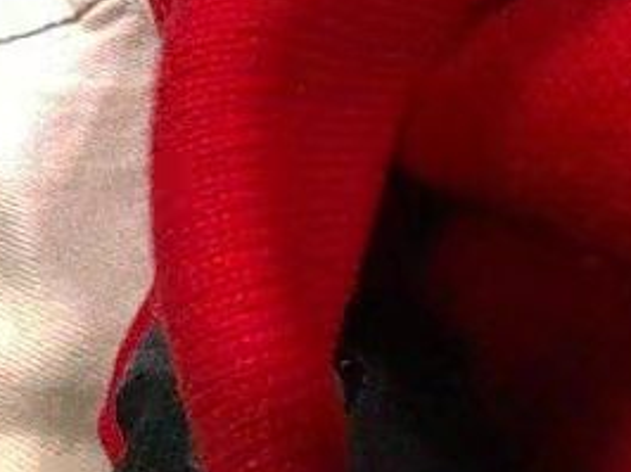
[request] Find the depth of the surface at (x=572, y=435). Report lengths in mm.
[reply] 74 millimetres
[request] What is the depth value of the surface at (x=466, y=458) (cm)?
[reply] 6.5 centimetres
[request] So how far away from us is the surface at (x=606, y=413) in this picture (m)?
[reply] 0.072 metres
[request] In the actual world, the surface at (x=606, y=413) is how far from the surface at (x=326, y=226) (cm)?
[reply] 2.7 centimetres
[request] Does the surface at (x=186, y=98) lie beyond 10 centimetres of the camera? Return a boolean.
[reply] False
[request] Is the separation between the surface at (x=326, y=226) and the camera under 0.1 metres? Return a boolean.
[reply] True
